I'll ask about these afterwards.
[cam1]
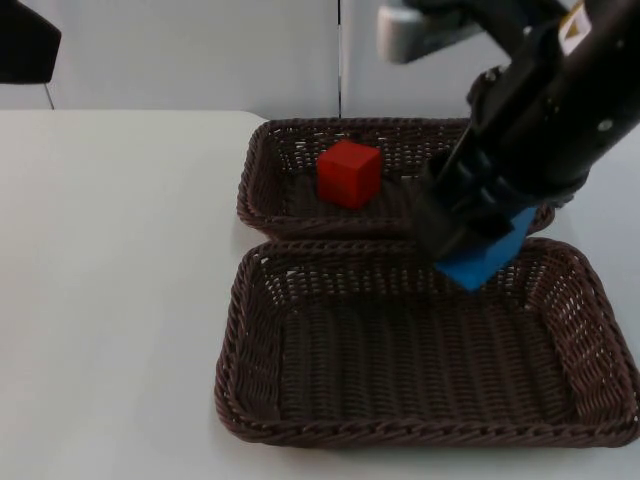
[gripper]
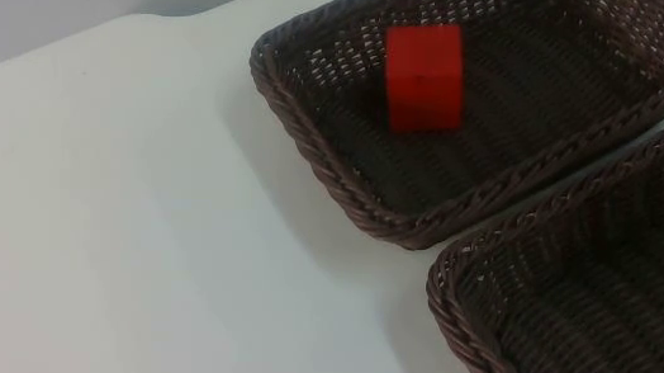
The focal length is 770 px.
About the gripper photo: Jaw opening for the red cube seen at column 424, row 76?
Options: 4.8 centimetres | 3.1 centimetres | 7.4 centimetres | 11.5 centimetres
4.8 centimetres
